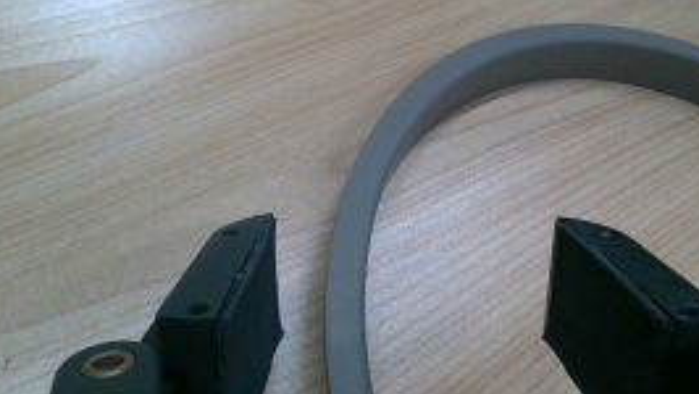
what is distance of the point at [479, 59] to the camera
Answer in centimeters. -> 15.8 centimeters
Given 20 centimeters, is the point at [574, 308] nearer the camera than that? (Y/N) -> Y
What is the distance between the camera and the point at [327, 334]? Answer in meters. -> 0.103 meters
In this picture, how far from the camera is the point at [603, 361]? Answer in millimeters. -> 79 millimeters
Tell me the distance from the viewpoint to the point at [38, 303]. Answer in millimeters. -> 110 millimeters
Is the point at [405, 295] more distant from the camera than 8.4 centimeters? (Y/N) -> Y
